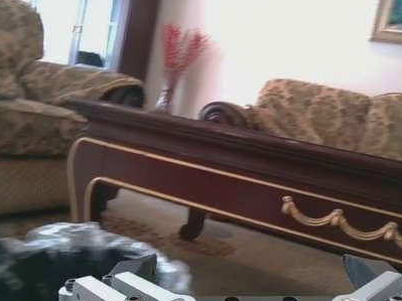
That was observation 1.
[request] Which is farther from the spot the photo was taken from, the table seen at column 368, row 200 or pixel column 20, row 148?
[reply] Pixel column 20, row 148
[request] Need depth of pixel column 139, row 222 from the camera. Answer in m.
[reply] Around 1.86 metres
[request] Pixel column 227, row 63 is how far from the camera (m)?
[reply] Around 3.23 metres
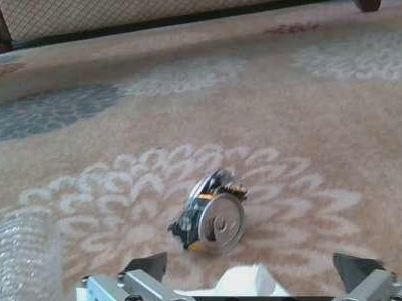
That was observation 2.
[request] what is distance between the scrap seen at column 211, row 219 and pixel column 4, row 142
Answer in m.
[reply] Around 0.56 metres
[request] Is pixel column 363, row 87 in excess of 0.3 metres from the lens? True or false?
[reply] True
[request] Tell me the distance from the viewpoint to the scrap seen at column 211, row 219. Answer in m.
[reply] Around 0.35 metres
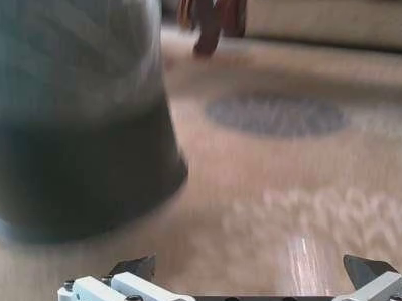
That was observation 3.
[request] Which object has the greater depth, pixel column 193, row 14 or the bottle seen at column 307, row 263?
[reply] Pixel column 193, row 14
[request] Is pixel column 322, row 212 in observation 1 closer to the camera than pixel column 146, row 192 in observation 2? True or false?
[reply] False
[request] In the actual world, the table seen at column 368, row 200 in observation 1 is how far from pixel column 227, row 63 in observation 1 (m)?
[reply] Around 2.58 metres
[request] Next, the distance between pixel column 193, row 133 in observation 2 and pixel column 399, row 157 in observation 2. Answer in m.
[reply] Around 0.31 metres
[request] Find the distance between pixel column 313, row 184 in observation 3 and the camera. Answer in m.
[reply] Around 0.64 metres
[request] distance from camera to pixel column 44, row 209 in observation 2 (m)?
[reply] Around 0.50 metres
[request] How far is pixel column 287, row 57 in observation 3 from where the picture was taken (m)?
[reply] Around 1.73 metres
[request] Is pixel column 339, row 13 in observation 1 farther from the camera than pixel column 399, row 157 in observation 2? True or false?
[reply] True
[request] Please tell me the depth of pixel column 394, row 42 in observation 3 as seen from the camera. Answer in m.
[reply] Around 1.78 metres
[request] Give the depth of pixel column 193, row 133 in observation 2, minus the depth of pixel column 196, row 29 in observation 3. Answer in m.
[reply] -1.75 metres
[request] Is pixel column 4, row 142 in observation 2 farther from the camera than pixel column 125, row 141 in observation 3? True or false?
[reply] True
